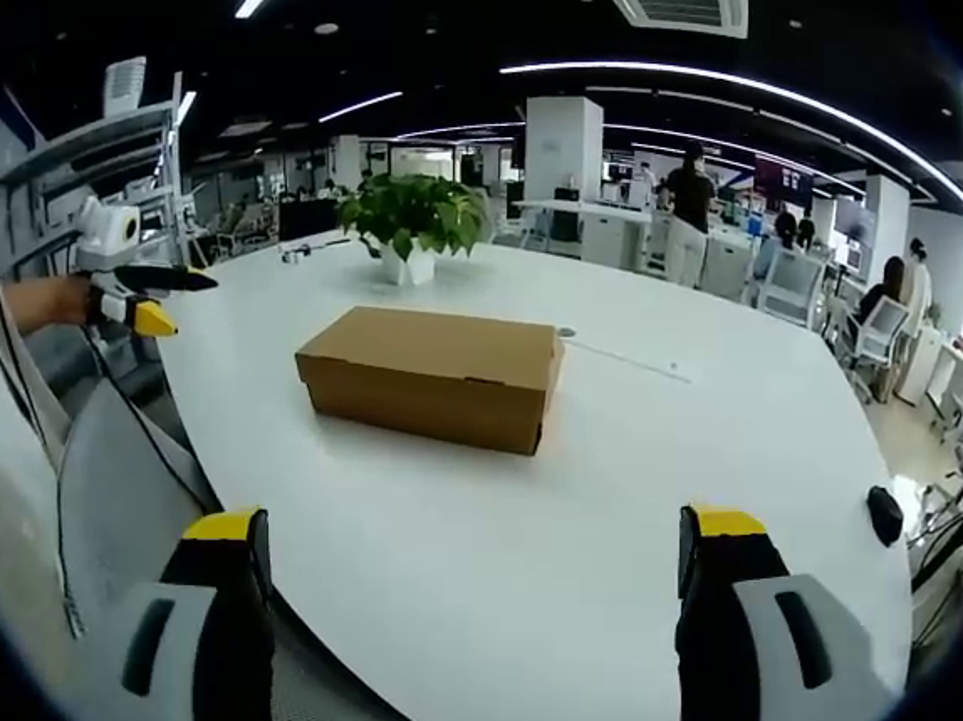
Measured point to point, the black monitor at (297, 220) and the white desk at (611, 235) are two hundred eighty-one centimetres apart.
